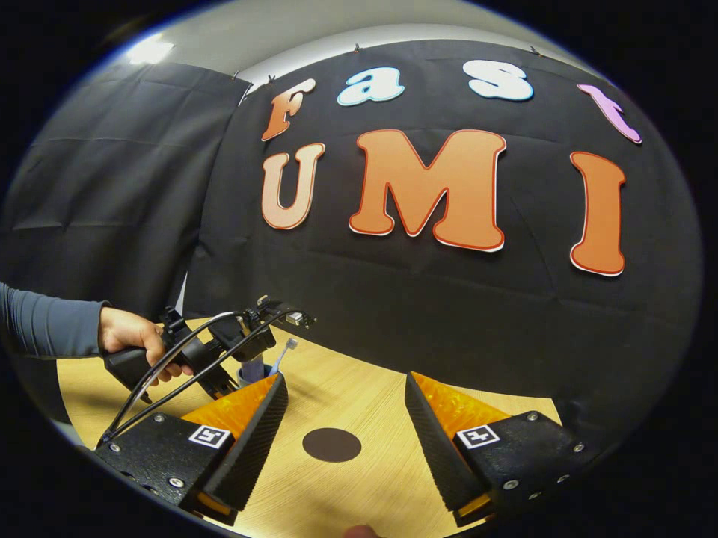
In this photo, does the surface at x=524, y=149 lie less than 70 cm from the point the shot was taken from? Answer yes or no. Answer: yes
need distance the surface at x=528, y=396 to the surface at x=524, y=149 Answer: 62.5 cm
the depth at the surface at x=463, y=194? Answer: 43.1 cm
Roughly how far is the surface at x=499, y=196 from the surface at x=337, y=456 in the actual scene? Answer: 58.6 cm
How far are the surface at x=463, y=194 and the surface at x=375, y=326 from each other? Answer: 39.0 cm
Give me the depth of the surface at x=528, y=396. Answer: 37.2 cm
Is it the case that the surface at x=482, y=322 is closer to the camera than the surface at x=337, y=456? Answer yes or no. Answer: no
